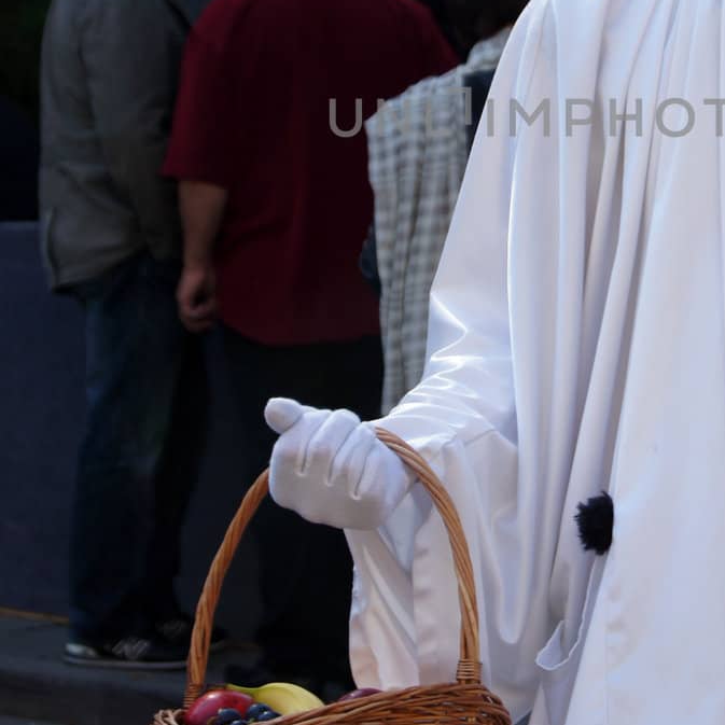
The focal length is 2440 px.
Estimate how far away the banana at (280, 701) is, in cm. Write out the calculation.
Endpoints: (227, 687), (321, 707)
Actual size ≈ 15.0 cm
Apparent size = √((321 - 227)² + (707 - 687)²) = 96 px
Distance from the camera = focal length · actual size / apparent size = 2440 · 15.0 / 96 = 381.2 cm
